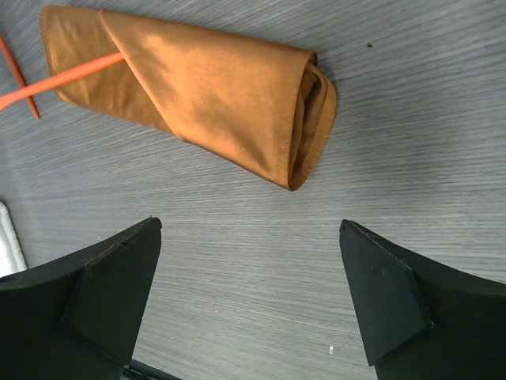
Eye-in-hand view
the orange utensil at pixel (x=96, y=65) z-depth (cm) = 26
the orange utensil at pixel (x=96, y=65) horizontal side vs hand = left
